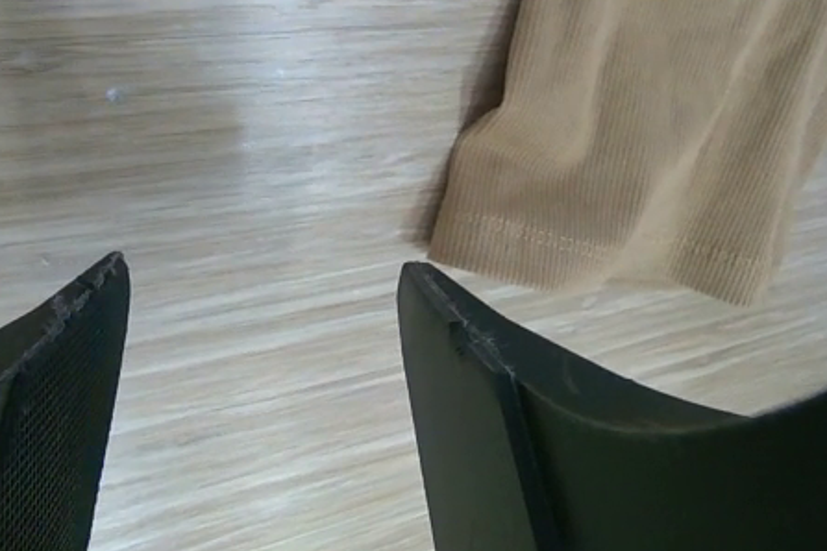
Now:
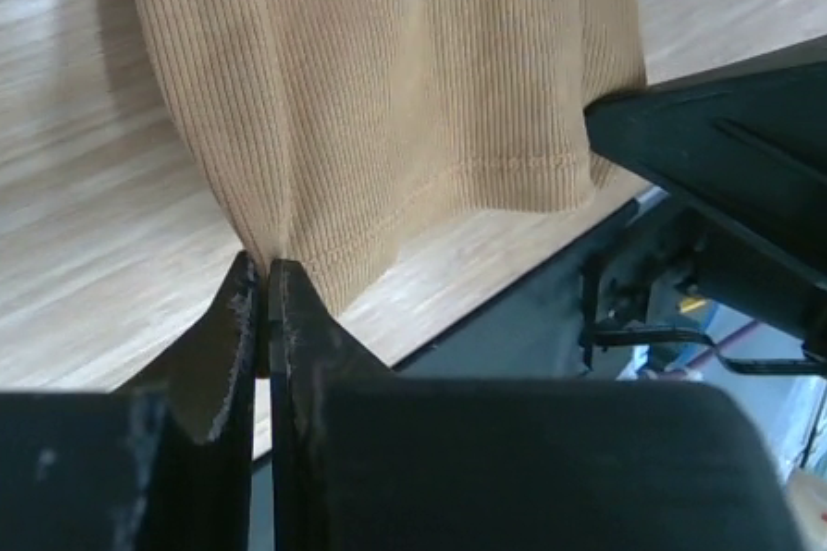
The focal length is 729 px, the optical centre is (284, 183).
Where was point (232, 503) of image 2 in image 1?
on the gripper
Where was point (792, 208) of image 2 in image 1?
out of view
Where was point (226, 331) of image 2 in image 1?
on the gripper
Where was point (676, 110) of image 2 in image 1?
moved
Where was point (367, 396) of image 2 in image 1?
on the gripper
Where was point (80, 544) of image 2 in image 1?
on the gripper
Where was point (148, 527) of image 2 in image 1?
on the gripper
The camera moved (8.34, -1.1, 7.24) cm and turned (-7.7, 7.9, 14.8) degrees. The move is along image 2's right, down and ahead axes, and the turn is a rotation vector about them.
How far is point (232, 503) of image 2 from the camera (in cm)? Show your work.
In image 1: it moves with the camera, so can't triangulate
Depth ≈ 5.0 cm
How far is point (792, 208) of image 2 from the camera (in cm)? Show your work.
In image 1: out of view, so can't triangulate
Depth ≈ 19.8 cm
